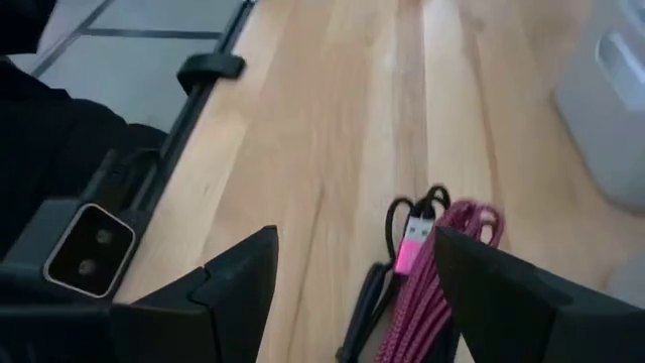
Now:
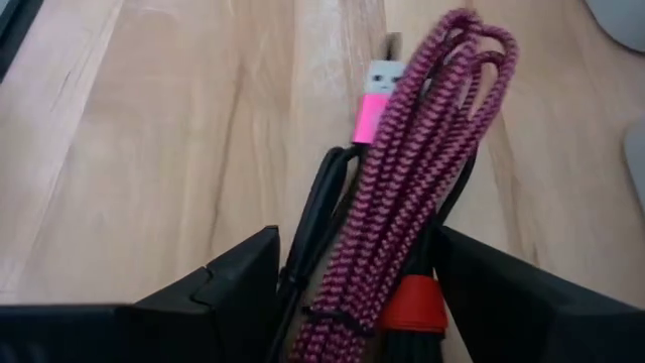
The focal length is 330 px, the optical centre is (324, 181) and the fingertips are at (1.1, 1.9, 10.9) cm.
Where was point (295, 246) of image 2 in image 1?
[349, 333]
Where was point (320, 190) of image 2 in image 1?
[367, 293]
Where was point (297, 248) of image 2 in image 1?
[350, 335]
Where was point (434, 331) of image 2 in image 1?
out of view
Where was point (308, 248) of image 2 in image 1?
[357, 338]
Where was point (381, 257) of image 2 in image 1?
[410, 353]
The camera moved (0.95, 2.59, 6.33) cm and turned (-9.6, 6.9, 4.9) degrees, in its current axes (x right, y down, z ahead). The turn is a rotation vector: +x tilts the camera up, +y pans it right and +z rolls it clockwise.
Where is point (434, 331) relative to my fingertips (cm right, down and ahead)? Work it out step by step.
In image 1: out of view, so can't triangulate
Depth by eye: about 9.3 cm
Right of the camera = (x - centre x) * depth / focal length = (434 - 324) * 9.3 / 330 = 3.1 cm
Down from the camera = (y - centre y) * depth / focal length = (331 - 181) * 9.3 / 330 = 4.2 cm
From the fingertips = (right, down, depth) - fingertips = (3.1, 4.2, 9.3) - (1.1, 1.9, 10.9) = (2.0, 2.3, -1.6) cm
Would closing now pinch that exact spot? maybe
